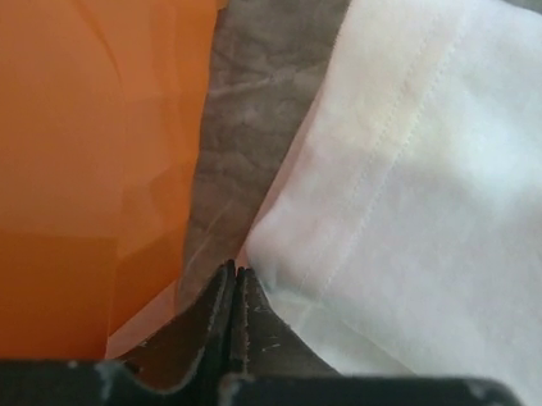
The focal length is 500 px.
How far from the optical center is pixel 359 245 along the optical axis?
123mm

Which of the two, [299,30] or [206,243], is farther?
[206,243]

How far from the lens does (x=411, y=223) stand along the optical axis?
11.9 centimetres

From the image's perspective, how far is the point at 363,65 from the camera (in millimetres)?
120

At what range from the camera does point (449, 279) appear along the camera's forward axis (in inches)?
4.66

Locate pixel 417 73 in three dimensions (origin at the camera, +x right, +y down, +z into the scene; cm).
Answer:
(3.3, -3.0, 11.6)

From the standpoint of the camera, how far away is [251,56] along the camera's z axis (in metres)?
0.142

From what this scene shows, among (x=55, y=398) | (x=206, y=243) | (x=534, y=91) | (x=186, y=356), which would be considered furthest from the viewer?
(x=206, y=243)

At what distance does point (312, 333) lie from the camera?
138 millimetres

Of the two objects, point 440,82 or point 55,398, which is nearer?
point 55,398

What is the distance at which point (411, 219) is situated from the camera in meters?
0.118

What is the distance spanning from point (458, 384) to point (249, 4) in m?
0.127

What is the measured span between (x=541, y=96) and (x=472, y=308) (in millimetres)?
49

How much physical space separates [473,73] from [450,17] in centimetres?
1.5

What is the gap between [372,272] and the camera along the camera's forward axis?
12.3cm

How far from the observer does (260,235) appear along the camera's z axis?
0.135m

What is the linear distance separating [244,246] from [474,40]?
85mm

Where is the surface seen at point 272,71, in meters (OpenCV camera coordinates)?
(0.000, -0.037, 0.142)

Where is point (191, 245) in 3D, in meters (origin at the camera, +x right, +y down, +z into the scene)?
(-0.026, 0.014, 0.165)

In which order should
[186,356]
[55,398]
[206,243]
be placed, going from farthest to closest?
[206,243] > [186,356] > [55,398]

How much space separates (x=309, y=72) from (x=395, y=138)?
35mm

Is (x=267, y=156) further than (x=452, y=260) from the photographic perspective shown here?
Yes

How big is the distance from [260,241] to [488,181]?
5.8 cm
